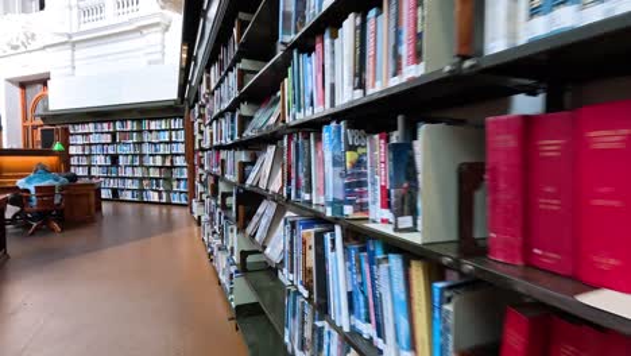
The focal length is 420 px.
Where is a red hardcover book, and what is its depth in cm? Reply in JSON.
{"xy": [550, 193], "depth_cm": 70.9}
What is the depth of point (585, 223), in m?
0.66
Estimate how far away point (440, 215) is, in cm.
89.0
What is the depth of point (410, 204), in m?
0.97
